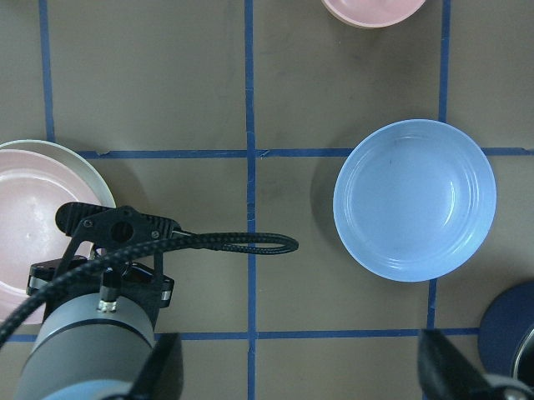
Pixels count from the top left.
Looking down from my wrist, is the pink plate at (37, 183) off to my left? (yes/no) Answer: Yes
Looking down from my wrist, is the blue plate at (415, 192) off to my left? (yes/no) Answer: No
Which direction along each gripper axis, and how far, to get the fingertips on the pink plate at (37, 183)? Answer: Left by 11.8 inches, up by 1.7 inches, forward by 12.8 inches
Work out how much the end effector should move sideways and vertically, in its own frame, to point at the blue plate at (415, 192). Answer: Right by 6.8 inches, up by 1.2 inches
